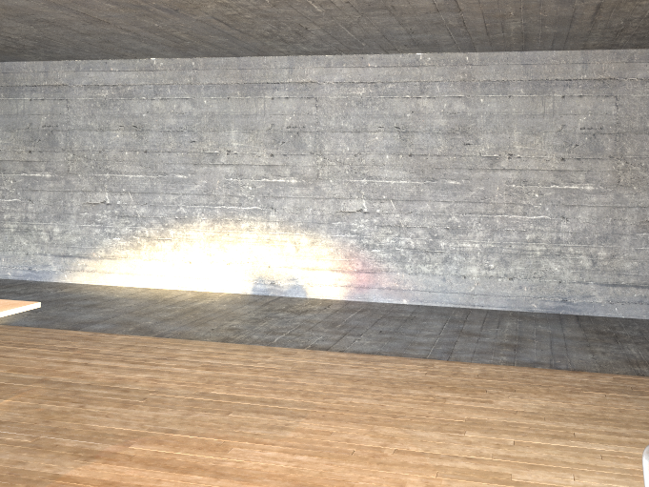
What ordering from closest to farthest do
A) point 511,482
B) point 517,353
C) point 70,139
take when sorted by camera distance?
point 511,482, point 517,353, point 70,139

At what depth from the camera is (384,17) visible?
22.0 feet

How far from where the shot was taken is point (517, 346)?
677cm

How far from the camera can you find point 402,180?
28.7 feet

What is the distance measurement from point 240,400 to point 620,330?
4.32 m

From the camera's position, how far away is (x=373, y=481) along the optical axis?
11.4 ft

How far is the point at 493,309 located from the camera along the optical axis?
28.3 ft

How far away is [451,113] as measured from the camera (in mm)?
8591

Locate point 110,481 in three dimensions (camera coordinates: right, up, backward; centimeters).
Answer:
(-84, -93, -336)

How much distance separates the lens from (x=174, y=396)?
15.2 feet

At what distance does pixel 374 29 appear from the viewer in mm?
7227

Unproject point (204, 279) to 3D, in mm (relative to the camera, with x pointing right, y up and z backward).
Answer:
(-1334, -398, -9350)

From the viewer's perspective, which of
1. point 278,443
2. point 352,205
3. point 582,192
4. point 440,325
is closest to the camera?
point 278,443

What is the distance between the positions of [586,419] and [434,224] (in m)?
4.38

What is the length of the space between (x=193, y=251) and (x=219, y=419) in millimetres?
5253

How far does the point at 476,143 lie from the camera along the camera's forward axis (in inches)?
337

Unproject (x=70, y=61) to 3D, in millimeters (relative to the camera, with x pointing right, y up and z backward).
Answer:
(-2958, 2118, -9550)

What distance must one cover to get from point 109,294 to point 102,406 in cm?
470

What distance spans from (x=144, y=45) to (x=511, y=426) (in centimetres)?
565

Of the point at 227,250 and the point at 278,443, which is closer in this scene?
the point at 278,443

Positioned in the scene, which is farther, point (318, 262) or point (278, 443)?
point (318, 262)

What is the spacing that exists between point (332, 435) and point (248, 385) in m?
1.00

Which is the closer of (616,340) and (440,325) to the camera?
(616,340)
